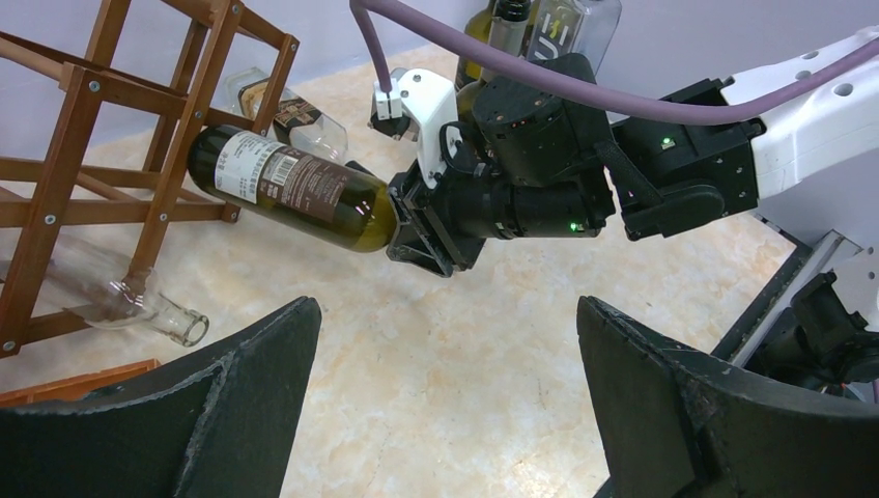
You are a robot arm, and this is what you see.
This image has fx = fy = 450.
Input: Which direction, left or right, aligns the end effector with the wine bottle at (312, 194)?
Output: I'm going with left.
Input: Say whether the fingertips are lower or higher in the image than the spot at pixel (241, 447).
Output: The fingertips are higher in the image.
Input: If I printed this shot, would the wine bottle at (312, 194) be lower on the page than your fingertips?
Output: No.
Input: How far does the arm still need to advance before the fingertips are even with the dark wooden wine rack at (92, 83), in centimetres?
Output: I'd say 21.6 cm.
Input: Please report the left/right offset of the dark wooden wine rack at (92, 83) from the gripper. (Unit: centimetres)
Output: About 25.7 cm left, I think.
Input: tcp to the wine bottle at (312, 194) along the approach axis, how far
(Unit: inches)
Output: Estimated 8.4 in.
